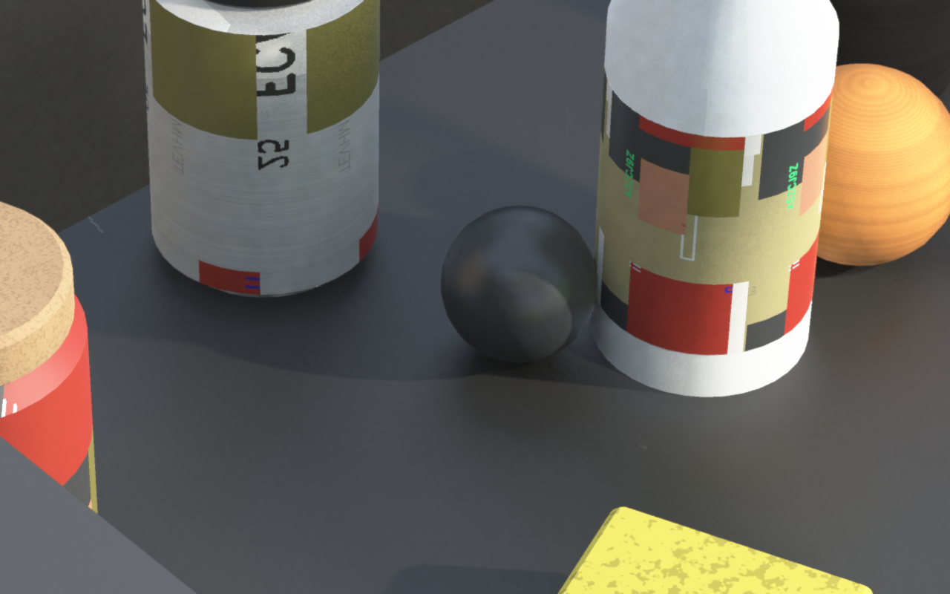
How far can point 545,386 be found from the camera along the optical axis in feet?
3.430

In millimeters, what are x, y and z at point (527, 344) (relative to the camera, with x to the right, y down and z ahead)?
(14, 13, 1031)

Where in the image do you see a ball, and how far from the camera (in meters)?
(519, 284), 1.024 meters

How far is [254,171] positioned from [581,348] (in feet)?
0.339

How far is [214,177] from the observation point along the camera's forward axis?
1.040 m

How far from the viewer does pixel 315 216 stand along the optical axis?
105.1cm

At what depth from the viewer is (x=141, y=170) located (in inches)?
61.84

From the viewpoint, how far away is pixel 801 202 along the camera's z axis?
1.013 m

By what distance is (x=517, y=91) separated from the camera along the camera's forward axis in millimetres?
1148

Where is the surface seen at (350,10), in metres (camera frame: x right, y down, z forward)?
(-0.033, -0.076, 1.016)

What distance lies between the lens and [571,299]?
3.377ft

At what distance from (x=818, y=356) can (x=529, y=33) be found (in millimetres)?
169

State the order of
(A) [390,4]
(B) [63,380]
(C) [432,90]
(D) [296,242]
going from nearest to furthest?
(B) [63,380] < (D) [296,242] < (C) [432,90] < (A) [390,4]

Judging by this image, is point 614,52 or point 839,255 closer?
point 614,52

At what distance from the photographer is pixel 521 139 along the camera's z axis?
3.709 feet

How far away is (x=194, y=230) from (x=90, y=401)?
137 mm

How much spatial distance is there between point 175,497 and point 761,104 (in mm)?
185

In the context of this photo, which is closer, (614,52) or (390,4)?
(614,52)
